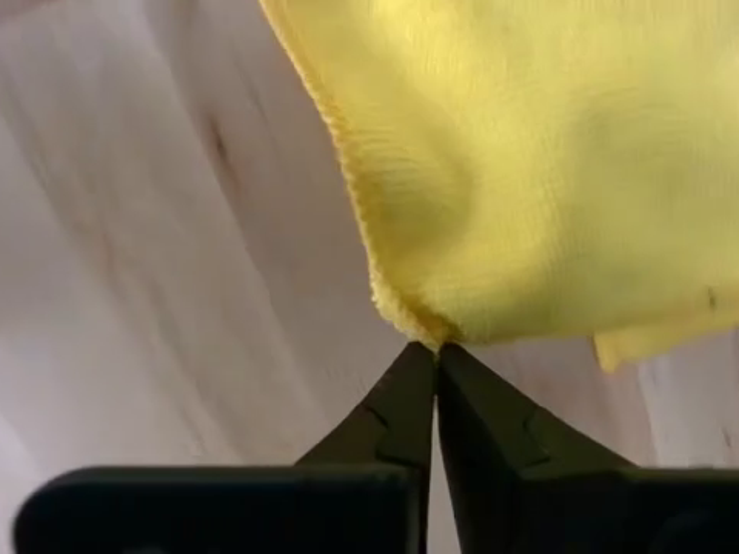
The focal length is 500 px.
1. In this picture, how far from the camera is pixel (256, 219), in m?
0.128 m.
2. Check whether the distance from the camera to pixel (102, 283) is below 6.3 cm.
No.
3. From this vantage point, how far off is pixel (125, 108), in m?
0.123 m.
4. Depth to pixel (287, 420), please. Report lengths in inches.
5.7 in.
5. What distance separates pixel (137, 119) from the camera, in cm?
12.3 cm.
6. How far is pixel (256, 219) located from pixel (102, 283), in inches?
1.8 in.
